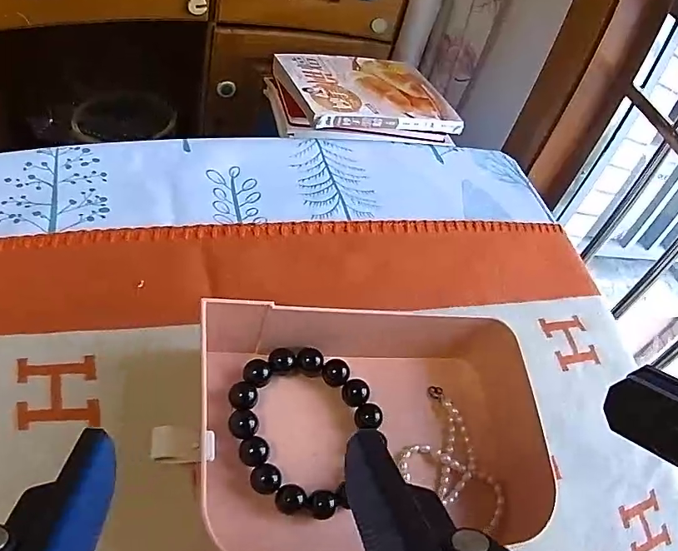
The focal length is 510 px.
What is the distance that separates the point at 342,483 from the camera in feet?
0.786

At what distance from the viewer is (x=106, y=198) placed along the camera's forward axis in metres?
0.327

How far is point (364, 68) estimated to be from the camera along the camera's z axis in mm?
751

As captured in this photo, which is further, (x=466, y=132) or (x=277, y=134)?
(x=466, y=132)

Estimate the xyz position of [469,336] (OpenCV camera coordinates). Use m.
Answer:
(0.078, 0.034, 0.295)

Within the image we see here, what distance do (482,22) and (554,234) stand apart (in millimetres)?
580

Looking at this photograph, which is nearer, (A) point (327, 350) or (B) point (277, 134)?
(A) point (327, 350)

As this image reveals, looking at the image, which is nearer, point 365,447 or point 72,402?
point 365,447

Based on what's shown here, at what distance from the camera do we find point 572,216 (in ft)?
3.138

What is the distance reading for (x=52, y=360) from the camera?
0.243 meters

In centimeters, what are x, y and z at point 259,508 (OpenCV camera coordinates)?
(-3.4, 11.1, 22.5)

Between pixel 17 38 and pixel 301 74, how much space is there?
0.709 meters

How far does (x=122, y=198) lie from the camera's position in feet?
1.083

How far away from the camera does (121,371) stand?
0.826 ft

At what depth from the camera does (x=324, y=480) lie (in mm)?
245

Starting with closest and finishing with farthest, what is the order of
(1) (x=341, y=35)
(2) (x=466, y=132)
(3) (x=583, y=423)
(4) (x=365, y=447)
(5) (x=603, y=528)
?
1. (4) (x=365, y=447)
2. (5) (x=603, y=528)
3. (3) (x=583, y=423)
4. (1) (x=341, y=35)
5. (2) (x=466, y=132)

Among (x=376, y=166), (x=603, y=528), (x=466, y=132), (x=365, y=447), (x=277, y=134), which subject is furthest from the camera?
(x=466, y=132)

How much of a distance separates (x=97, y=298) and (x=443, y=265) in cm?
23.5

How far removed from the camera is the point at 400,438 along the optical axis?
0.892ft

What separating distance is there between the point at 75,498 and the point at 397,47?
3.128 feet

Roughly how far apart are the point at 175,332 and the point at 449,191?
0.263 m

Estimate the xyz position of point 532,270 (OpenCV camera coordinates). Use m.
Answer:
(0.157, -0.006, 0.394)

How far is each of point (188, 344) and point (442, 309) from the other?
16.8 centimetres
